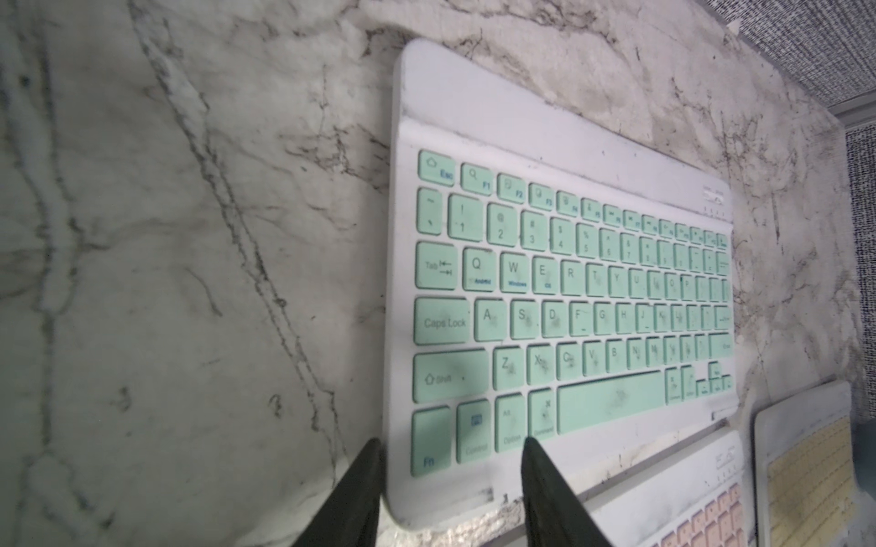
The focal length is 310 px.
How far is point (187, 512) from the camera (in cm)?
7.8
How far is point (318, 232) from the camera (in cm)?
9.6
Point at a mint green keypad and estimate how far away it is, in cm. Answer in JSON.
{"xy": [430, 202], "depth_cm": 10.4}
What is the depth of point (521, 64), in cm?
14.2
